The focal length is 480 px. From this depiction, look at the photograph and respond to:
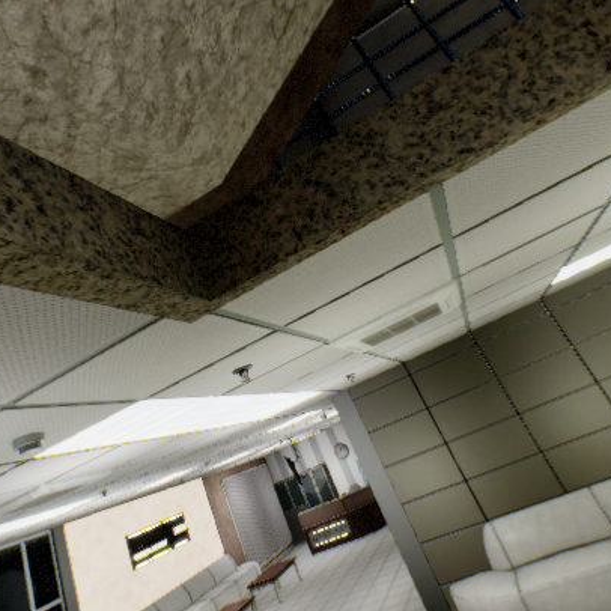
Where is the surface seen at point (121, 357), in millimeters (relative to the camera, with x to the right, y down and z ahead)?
(-819, 223, 2067)

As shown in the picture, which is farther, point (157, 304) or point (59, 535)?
point (59, 535)

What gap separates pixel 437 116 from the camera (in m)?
1.50

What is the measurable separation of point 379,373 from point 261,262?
6.15 m

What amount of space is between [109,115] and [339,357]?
12.1 ft

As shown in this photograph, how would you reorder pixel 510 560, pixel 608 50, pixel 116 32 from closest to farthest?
1. pixel 116 32
2. pixel 608 50
3. pixel 510 560

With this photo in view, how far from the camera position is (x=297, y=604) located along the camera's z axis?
11.4 m

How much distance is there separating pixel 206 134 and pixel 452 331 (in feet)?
18.0

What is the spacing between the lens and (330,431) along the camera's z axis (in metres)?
19.8

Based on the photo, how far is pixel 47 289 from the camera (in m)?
1.11

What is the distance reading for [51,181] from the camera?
110cm

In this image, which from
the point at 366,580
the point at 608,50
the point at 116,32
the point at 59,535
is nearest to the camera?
the point at 116,32

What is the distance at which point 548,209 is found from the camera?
2799 millimetres

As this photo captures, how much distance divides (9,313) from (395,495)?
677 centimetres

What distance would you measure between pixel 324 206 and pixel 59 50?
91cm

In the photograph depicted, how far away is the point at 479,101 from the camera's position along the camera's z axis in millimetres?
1463

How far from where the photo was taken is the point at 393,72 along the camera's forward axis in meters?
1.93

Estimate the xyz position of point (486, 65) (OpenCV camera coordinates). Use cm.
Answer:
(54, -73, 147)

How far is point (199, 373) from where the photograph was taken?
9.65 feet

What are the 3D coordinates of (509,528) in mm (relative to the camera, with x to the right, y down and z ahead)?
(2435, 2690, 6664)

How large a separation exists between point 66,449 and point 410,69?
324 cm

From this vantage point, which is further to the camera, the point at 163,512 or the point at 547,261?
the point at 163,512

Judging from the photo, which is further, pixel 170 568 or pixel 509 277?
pixel 170 568
